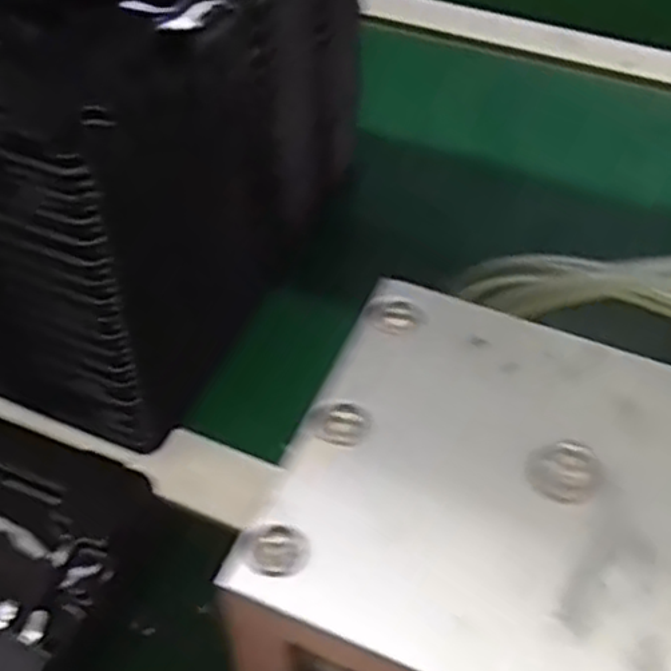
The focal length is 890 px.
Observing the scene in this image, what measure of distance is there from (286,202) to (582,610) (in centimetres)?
39.8

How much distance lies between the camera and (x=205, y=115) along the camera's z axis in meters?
0.41

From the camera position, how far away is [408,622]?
0.476 feet

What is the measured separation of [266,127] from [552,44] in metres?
0.29

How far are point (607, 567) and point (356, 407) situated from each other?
5.3 centimetres

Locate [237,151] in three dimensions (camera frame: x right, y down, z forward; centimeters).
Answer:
(-5.0, -9.1, 44.8)

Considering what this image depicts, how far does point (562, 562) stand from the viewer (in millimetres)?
153

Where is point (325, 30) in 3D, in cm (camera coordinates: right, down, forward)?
(-0.6, -16.3, 48.9)

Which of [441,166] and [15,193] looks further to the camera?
[441,166]

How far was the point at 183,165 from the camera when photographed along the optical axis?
0.40m

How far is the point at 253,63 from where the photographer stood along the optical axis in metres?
0.43

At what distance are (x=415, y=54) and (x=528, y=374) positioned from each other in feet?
2.24

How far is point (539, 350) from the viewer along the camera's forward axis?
0.599 feet

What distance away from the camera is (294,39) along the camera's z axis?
1.509ft

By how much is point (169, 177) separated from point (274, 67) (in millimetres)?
98

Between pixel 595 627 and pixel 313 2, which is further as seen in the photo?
pixel 313 2

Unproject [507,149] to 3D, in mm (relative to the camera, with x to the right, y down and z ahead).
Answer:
(138, -150, 749)

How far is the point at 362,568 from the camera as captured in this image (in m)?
0.15

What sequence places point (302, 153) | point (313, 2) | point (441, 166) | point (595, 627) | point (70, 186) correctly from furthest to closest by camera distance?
point (441, 166)
point (302, 153)
point (313, 2)
point (70, 186)
point (595, 627)

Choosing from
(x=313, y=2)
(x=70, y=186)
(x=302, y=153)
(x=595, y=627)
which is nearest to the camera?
(x=595, y=627)

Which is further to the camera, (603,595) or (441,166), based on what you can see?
(441,166)

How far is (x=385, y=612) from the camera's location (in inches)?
5.75

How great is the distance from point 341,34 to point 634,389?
1.276 feet
